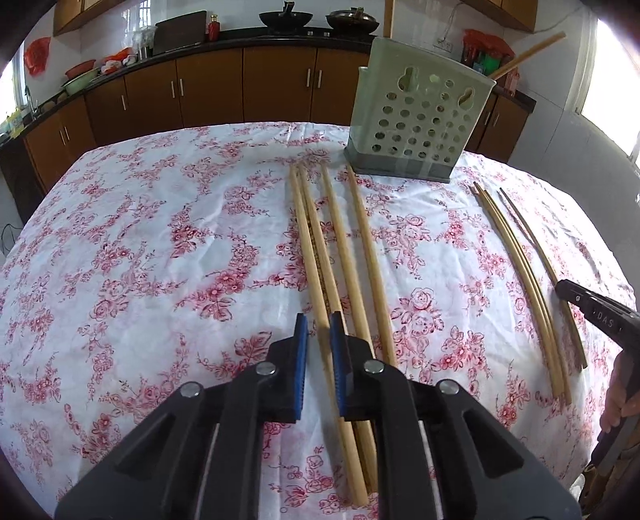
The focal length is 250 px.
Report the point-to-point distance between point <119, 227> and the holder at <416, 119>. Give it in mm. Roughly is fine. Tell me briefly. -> Straight line: 290 millimetres.
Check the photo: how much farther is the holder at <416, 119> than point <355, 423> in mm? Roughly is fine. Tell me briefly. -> 91 millimetres farther.
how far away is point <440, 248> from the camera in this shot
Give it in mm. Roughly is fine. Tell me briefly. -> The camera is 184 millimetres from point <440, 248>.
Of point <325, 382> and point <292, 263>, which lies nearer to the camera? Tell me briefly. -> It looks like point <325, 382> is nearer.
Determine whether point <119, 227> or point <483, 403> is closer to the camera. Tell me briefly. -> The closer one is point <483, 403>.
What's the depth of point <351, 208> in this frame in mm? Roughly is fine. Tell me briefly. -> 202 millimetres, roughly.
